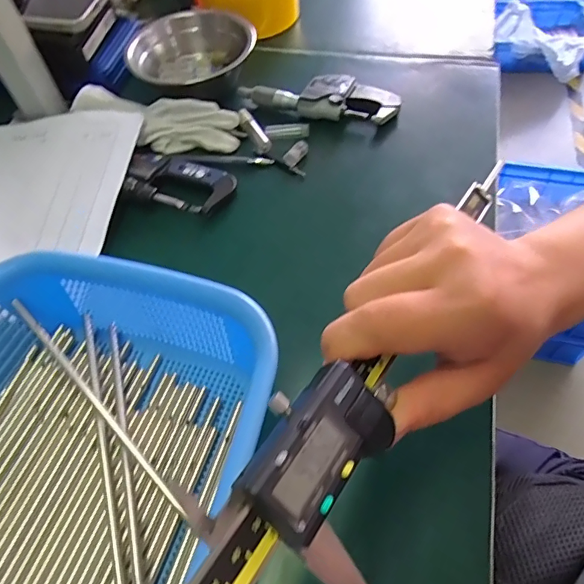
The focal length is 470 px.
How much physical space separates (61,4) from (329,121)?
302mm

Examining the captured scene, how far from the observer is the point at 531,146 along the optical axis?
161.7cm

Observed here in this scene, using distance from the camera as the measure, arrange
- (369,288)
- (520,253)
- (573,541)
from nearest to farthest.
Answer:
(369,288)
(520,253)
(573,541)

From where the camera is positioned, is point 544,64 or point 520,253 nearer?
point 520,253

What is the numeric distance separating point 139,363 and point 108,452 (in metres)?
0.07

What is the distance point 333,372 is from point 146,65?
0.43 m

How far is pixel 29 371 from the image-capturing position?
1.068ft

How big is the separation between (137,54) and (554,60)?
148.2 cm

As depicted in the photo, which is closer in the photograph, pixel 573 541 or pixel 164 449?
pixel 164 449

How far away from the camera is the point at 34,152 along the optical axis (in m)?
0.44

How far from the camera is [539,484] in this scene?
14.60 inches

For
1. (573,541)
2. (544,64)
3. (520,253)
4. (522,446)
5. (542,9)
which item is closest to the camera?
(520,253)

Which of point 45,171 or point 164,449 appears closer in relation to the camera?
point 164,449

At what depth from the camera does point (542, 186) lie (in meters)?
0.96

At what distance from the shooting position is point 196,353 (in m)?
0.34

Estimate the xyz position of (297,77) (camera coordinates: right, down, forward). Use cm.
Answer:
(0.6, -23.7, 52.6)

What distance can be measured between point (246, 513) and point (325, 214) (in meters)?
0.33

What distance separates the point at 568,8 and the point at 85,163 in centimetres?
187.5

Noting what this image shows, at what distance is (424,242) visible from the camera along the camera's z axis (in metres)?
0.20

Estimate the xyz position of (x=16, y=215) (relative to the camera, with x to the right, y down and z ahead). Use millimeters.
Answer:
(-240, -66, 414)

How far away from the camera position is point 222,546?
0.464ft

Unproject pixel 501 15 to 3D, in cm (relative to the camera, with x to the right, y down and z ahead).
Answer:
(64.3, -84.6, 145.4)

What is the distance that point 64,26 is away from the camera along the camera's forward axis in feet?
1.44
